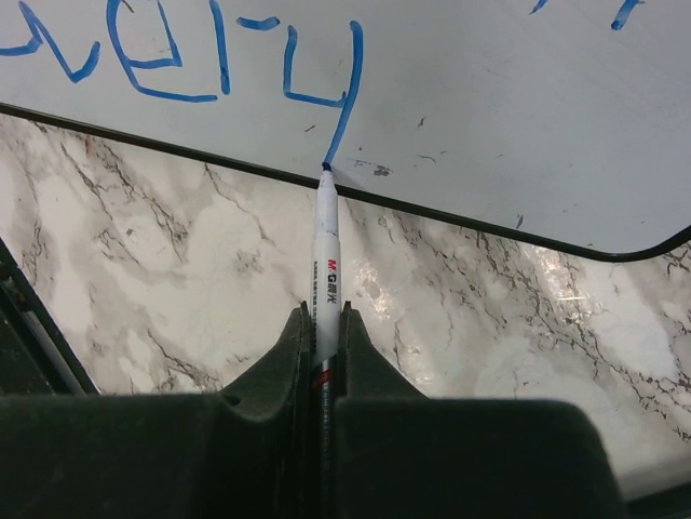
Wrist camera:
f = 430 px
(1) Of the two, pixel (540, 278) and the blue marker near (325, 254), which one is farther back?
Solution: pixel (540, 278)
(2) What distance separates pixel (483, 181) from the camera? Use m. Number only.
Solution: 0.150
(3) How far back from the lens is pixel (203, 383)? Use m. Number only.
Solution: 0.247
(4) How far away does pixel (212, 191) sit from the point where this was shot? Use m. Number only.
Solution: 0.214
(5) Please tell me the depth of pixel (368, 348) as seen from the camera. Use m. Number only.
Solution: 0.102
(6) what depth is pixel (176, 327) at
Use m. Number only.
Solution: 0.241
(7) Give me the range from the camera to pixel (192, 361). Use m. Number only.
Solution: 0.245
